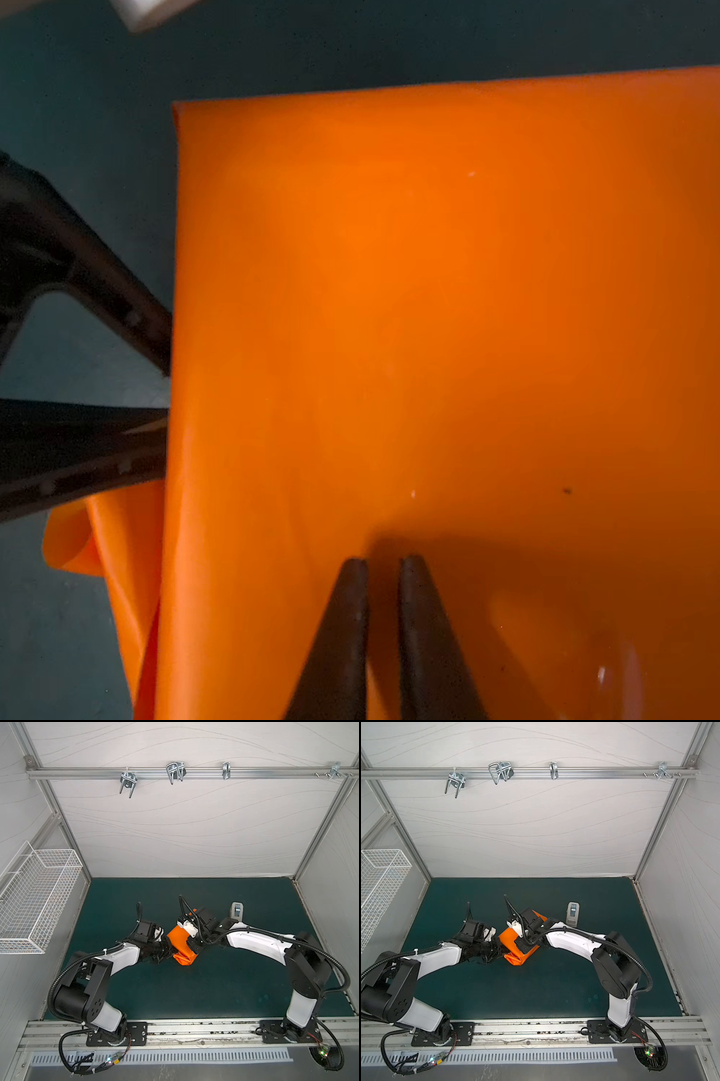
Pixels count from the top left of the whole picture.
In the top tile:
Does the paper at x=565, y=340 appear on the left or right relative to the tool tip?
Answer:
right
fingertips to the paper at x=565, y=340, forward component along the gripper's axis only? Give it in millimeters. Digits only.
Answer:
29
